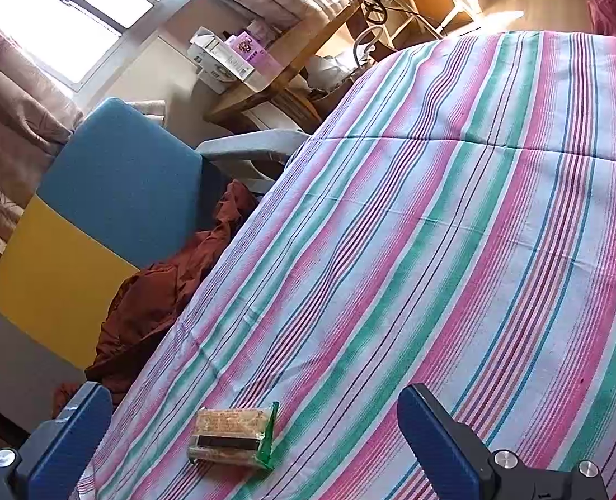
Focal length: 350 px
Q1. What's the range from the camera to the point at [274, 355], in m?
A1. 0.305 m.

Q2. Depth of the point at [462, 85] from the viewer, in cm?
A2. 35.0 cm.

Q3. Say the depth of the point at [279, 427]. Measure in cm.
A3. 25.2 cm.

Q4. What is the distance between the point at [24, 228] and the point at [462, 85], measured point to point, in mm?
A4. 1092 mm.

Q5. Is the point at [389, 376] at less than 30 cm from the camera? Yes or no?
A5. Yes.

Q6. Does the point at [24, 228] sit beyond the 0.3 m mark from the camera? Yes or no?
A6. Yes.

